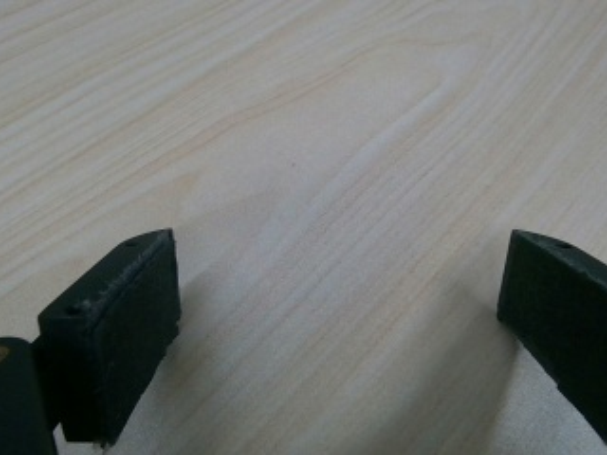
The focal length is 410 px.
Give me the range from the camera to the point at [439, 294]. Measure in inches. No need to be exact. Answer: It's 4in away.
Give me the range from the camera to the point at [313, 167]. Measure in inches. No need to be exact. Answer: It's 5in away.
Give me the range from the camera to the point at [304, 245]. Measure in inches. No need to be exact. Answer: It's 4in away.
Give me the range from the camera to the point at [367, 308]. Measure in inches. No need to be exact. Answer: It's 4in away.
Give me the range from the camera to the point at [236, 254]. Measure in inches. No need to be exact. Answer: It's 4in away.
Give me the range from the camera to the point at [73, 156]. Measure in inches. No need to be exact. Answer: It's 5in away.
